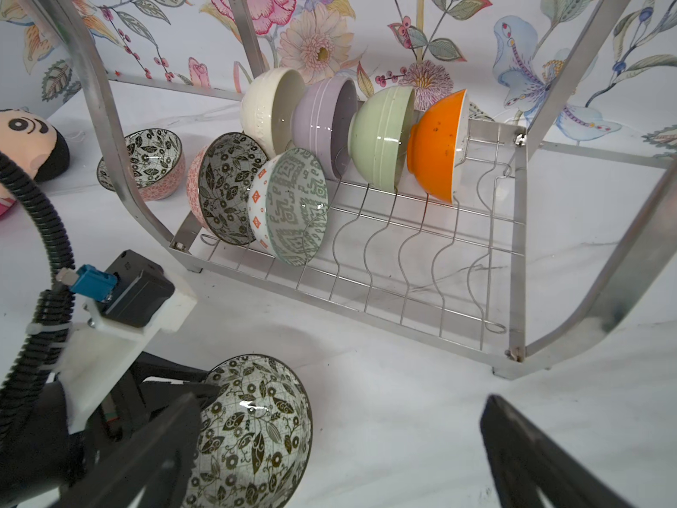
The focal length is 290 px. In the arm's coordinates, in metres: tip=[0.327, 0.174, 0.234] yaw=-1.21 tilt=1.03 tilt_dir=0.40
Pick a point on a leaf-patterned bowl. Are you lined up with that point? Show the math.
Leaf-patterned bowl: pixel (257, 429)
Where the gripper would land if it went straight down: (351, 429)
Gap right in the image ≈ -0.086 m
Gap up in the image ≈ 0.001 m
Image right, in the arm's axes = (cos(yaw), sin(yaw)) = (cos(-1.21), sin(-1.21)) = (0.353, -0.936)
Image up, in the arm's axes = (-sin(yaw), cos(yaw)) = (0.936, 0.353)
Move = gap right × image right + gap up × image up = -0.086 × (0.353, -0.936) + 0.001 × (0.936, 0.353) = (-0.029, 0.081) m
Target = tip + move = (0.327, 0.174) + (-0.029, 0.081) = (0.298, 0.255) m
Length of the move = √((-0.029)² + 0.081²) = 0.086 m
Lined up (within 0.02 m)? 0.086 ≥ 0.02, so no
